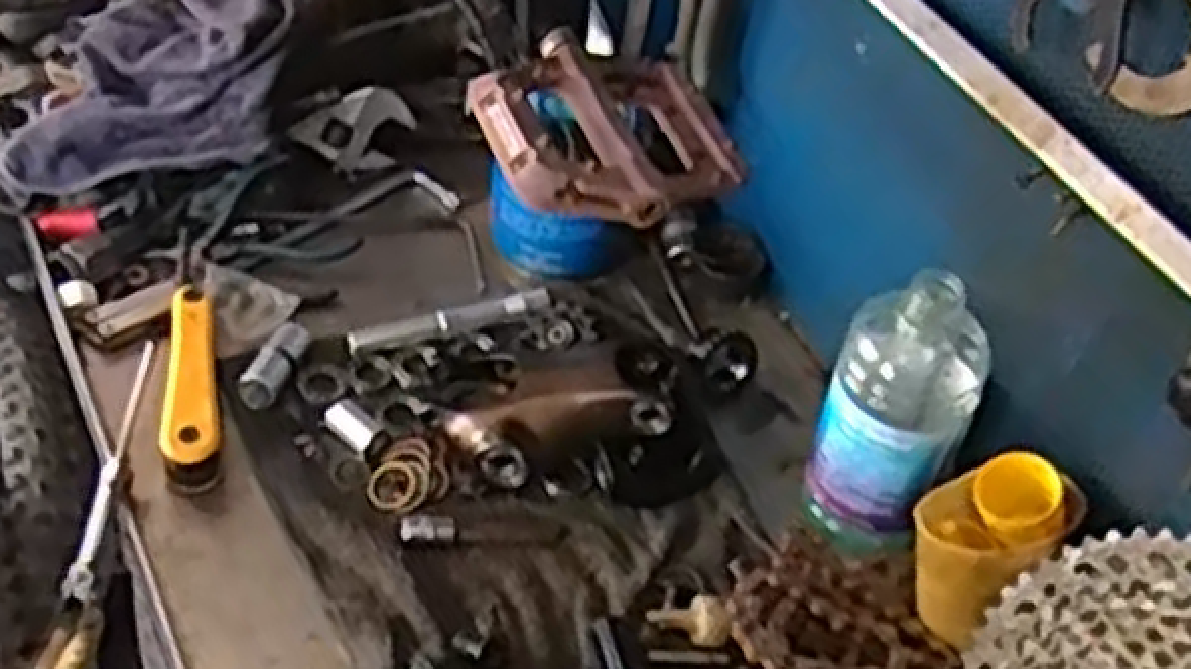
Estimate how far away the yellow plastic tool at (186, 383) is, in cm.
79.1
